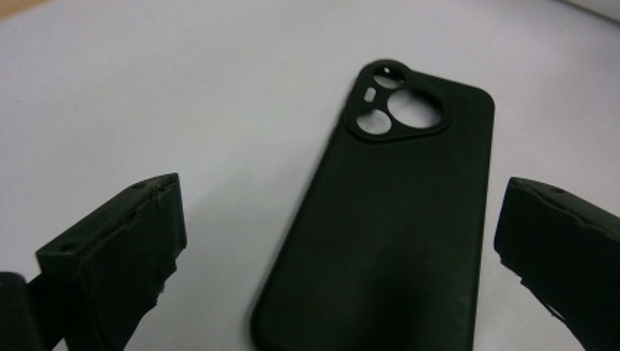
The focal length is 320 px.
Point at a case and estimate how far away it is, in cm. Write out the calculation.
Location: (398, 212)
Opposite edges: (302, 203), (483, 219)
Size in the image = √((483 - 302)² + (219 - 203)²) = 182 px
True size ≈ 7.7 cm
Distance = focal length · true size / size in the image = 320 · 7.7 / 182 = 13.5 cm
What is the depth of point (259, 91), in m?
0.183
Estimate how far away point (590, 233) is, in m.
0.065
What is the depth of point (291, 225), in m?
0.132
